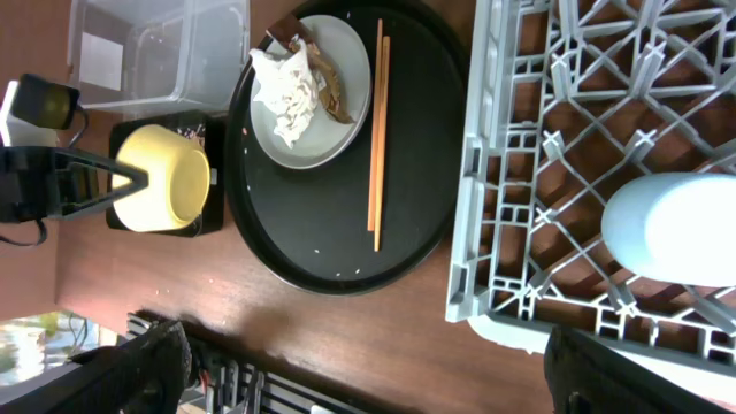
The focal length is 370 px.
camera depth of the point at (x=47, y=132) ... 0.35 m
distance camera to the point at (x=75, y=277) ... 0.80 m
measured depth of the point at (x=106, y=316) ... 0.73 m
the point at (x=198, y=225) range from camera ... 0.53 m
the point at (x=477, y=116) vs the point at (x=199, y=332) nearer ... The point at (x=477, y=116)
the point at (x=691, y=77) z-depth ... 0.28 m
